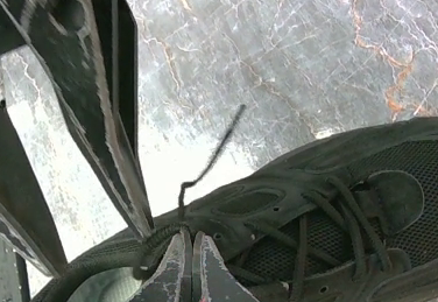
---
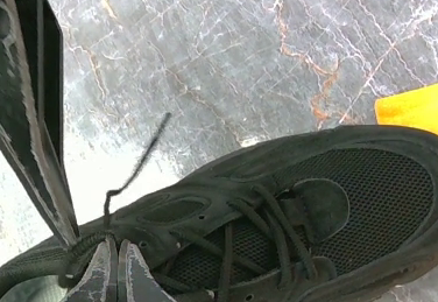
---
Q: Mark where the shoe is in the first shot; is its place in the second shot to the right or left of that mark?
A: Left.
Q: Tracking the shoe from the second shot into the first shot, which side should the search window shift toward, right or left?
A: Right.
